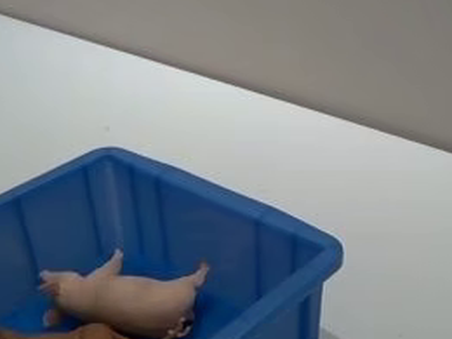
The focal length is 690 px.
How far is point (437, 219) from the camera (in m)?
0.489
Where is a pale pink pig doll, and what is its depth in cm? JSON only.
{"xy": [138, 305], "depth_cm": 36.6}
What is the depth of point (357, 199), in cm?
51.0
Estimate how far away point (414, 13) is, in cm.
54.3
